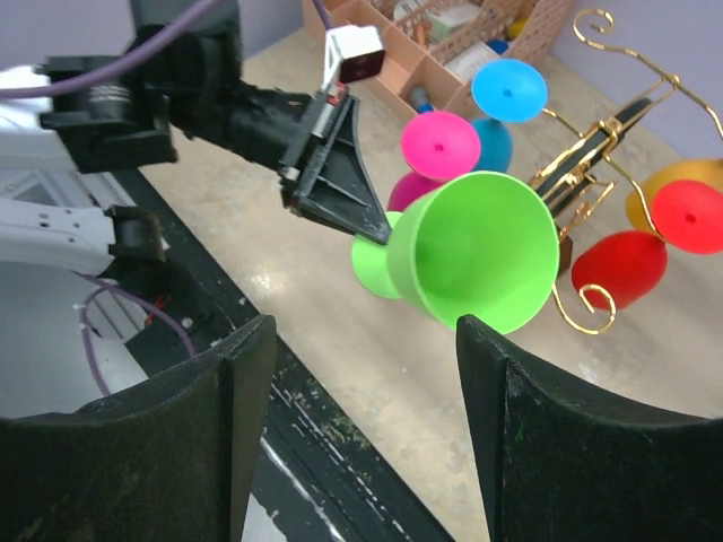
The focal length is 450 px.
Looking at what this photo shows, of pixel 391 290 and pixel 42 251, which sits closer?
pixel 391 290

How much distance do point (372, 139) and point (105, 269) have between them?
0.443m

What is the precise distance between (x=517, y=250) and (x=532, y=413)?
7.53 inches

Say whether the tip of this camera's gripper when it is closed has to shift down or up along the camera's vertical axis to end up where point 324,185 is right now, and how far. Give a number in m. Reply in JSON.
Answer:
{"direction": "up", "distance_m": 0.089}

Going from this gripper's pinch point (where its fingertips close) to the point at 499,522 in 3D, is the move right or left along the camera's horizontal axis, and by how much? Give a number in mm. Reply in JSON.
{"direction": "right", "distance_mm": 31}

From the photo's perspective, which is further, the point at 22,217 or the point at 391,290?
the point at 22,217

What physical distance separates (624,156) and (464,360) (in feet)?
2.507

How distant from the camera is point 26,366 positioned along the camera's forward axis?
0.589m

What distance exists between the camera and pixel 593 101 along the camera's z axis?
0.783 meters

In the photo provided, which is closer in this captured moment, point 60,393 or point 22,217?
point 22,217

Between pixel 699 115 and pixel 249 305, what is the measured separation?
2.486 feet

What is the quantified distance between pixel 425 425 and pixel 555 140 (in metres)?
0.519

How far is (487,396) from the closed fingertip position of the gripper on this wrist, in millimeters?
51

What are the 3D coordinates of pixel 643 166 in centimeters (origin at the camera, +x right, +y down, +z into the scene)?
(46.2, -18.6, 73.9)

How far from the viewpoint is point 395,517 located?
547 mm

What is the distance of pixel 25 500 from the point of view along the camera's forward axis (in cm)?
4.6

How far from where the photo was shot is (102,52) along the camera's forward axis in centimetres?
63.6

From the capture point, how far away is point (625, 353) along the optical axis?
2.061 ft

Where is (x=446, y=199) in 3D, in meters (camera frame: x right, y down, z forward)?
(0.045, -0.045, 0.260)

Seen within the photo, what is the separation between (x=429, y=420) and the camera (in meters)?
0.588

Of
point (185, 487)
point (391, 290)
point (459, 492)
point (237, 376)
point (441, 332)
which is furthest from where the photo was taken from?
point (441, 332)

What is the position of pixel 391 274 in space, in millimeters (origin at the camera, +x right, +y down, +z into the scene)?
(13, -1, 266)

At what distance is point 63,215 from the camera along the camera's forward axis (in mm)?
454

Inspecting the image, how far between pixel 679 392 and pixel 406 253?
0.596 metres

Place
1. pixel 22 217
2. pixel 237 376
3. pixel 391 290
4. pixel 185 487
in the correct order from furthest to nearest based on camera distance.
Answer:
pixel 22 217 → pixel 391 290 → pixel 237 376 → pixel 185 487

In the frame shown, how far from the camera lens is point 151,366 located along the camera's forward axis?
1.937 feet

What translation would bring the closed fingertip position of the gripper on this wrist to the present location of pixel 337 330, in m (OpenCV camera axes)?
(-0.044, 0.059, 0.476)
